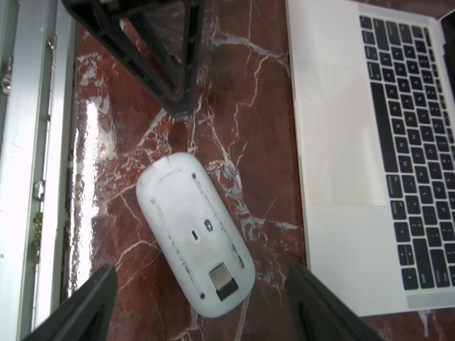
Find the true width of the upturned white mouse. Answer in cm.
5.3
Guess how far the laptop is from the lens. Answer in cm.
20.0
Judging from the image, how far is the upturned white mouse at (183, 206) from the laptop at (326, 136) in cm?
15.3
